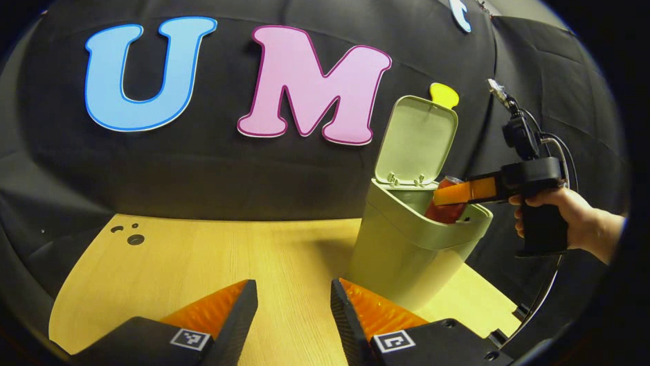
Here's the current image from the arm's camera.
From the lens, the point at x=264, y=184 is about 57.0 centimeters away.
Measured from the camera, the closer of the point at x=288, y=346 and the point at x=118, y=136 is the point at x=288, y=346.
Measured point to point, the point at x=390, y=324 and the point at x=288, y=346 are 33.0 centimeters apart.
The vector from the point at x=226, y=104 to the point at x=118, y=136 has a length of 28.2 centimeters.
Between the point at x=248, y=272 and the point at x=373, y=225, the distance is 30.6 centimeters.
The point at x=248, y=272 has a depth from the camera of 45.5 centimeters.
The distance from the camera to the point at x=226, y=104 is 41.1 centimeters.
